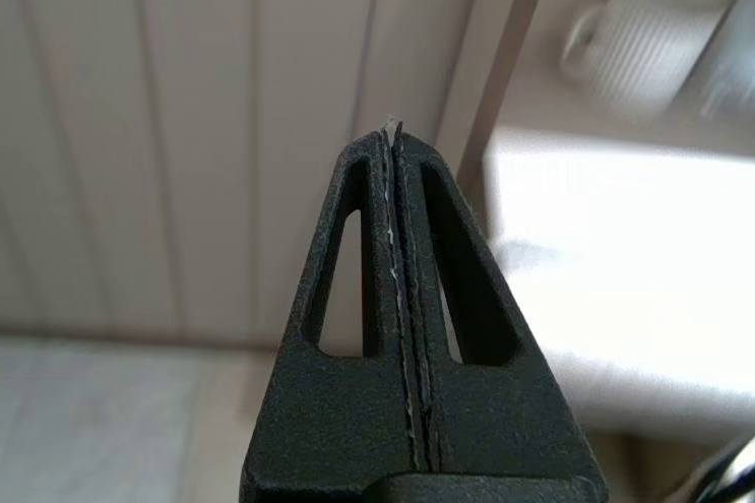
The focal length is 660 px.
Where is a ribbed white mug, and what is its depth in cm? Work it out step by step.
Position in the image: (638, 34)
Endpoints: (590, 5), (691, 70)
Size in the image = sqrt((691 - 590)**2 + (70 - 5)**2) = 120 px
Actual size ~ 10.6 cm
Depth = focal length * actual size / size in the image = 660 * 10.6 / 120 = 58.3 cm
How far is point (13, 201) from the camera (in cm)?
93.7
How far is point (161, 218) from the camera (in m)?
0.950
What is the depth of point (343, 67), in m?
0.747
